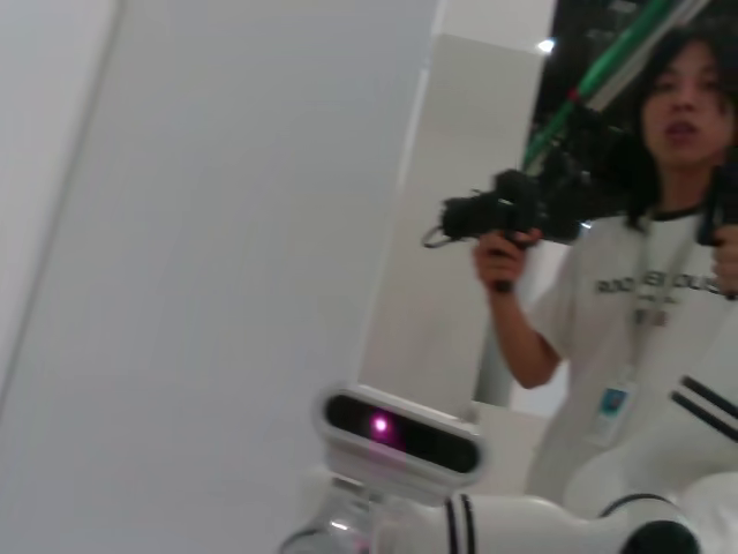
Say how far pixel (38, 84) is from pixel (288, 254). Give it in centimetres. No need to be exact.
approx 32 centimetres

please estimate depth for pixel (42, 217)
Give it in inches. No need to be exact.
32 inches.

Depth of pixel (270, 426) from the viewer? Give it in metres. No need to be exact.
About 0.82 metres from the camera.

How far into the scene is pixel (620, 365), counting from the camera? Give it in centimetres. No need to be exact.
103 centimetres.

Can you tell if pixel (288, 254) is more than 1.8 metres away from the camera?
No.

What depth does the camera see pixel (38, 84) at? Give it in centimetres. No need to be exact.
I'd estimate 73 centimetres.

